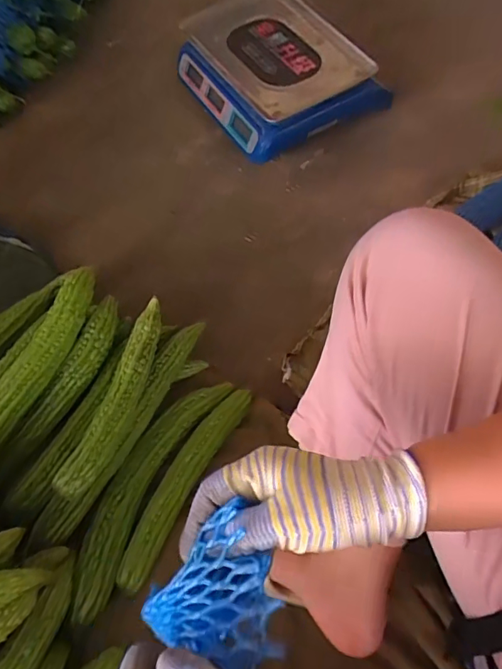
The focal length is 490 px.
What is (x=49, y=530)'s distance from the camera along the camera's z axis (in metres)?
0.613

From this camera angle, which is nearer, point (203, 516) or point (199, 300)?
point (203, 516)

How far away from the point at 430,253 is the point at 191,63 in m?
0.702

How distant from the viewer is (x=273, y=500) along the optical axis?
290 mm

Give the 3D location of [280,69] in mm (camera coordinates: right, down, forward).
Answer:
(50, -454, 853)

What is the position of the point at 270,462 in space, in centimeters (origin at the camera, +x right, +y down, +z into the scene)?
(1.2, 8.0, 30.6)

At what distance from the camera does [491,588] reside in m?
0.392

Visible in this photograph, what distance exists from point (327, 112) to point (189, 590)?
2.542 ft

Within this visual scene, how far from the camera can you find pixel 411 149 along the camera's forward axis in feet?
3.475

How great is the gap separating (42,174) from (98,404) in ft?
1.713

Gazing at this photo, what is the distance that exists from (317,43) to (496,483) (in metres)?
0.809

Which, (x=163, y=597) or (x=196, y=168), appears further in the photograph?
(x=196, y=168)

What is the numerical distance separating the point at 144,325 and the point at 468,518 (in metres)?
0.459

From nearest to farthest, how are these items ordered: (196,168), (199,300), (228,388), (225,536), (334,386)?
1. (225,536)
2. (334,386)
3. (228,388)
4. (199,300)
5. (196,168)

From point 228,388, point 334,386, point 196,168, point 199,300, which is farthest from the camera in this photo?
point 196,168

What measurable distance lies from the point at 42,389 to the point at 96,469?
123 millimetres

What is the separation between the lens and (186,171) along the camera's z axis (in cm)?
92.1

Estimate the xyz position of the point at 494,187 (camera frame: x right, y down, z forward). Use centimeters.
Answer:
(38.6, -23.3, 78.2)

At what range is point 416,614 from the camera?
58.0 cm

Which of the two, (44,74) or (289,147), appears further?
(44,74)

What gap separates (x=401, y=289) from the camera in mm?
402

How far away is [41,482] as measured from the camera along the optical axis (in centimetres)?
60.4

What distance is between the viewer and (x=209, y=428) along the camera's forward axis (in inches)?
26.31
